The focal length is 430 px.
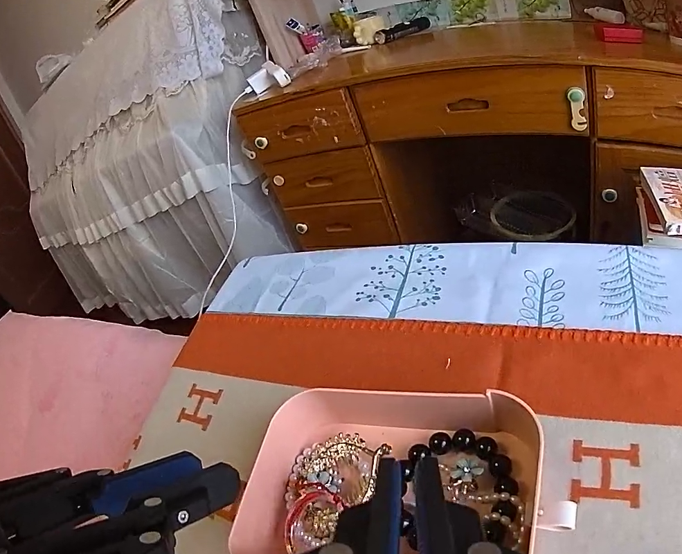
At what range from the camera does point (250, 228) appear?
4.142 ft

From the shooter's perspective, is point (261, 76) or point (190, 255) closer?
point (261, 76)

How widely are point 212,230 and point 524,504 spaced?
1171 millimetres

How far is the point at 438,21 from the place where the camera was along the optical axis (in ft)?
3.73

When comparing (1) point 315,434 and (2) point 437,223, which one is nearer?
(1) point 315,434

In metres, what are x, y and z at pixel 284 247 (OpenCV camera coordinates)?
(-0.185, -0.098, 1.374)

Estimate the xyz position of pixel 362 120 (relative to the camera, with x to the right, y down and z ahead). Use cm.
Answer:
(3.8, -36.0, 92.4)

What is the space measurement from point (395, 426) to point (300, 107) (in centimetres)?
85.9

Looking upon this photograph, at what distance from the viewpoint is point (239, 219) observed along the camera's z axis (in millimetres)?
1234

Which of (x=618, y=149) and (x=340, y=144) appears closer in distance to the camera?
(x=618, y=149)

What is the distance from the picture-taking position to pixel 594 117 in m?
0.67

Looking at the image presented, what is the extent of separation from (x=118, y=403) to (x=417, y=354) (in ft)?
1.89

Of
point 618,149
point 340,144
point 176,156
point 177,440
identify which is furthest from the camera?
point 176,156

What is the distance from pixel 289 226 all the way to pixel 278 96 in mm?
489

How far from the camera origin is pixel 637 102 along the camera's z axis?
1.975 feet

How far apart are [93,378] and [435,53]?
38.01 inches

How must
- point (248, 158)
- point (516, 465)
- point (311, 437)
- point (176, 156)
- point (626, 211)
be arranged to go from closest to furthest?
point (516, 465) → point (311, 437) → point (626, 211) → point (176, 156) → point (248, 158)

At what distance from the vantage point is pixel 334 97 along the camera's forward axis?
907mm

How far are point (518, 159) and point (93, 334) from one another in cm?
116.4

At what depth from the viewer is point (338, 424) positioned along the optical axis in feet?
0.98

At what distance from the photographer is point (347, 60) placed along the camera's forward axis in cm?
102.3

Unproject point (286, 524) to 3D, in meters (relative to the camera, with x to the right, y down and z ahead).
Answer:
(-0.040, 0.157, 0.240)

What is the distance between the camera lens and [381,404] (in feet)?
0.87
